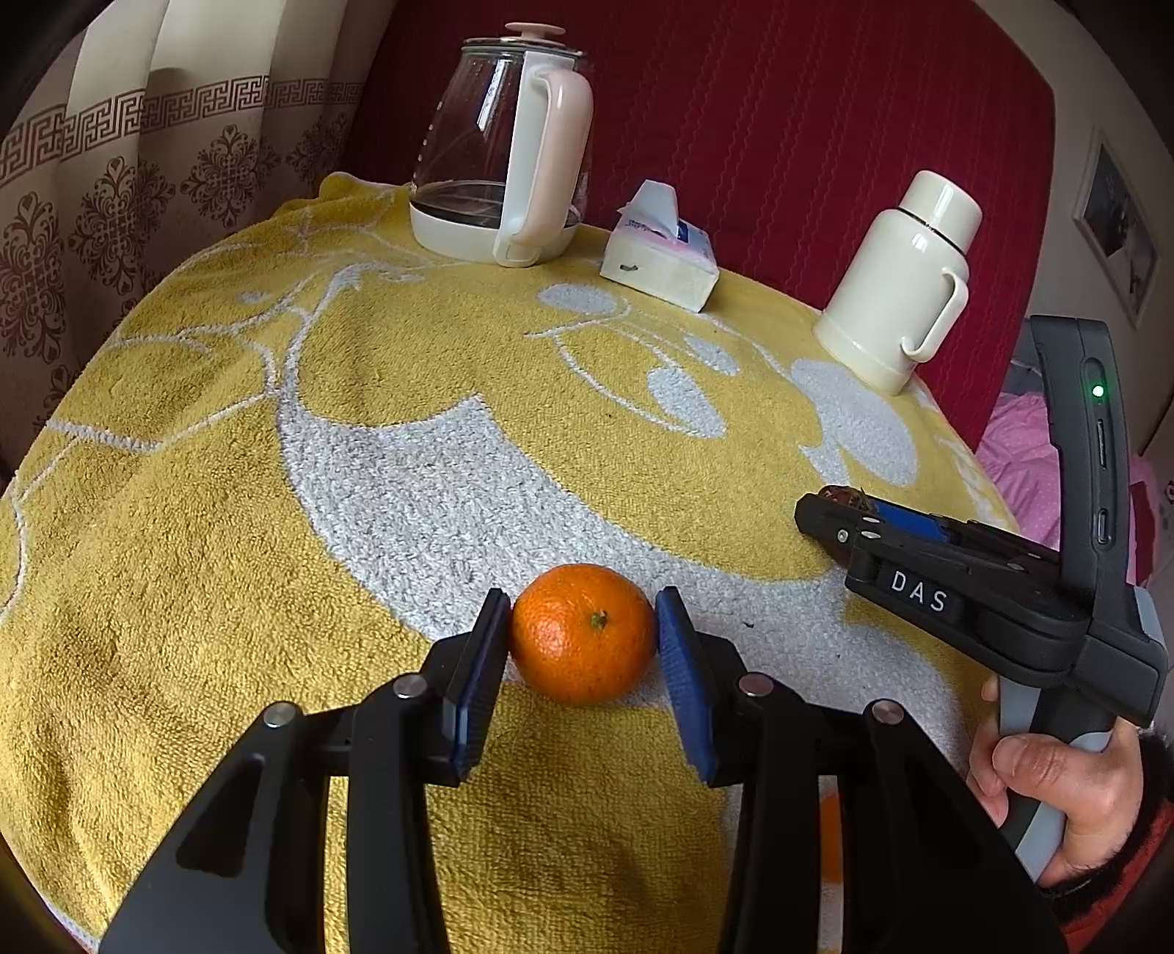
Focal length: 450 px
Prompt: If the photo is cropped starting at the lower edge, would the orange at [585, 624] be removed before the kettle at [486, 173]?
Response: Yes.

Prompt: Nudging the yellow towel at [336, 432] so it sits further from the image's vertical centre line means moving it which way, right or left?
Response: Left.

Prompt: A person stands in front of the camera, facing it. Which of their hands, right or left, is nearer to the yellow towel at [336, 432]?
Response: Right.

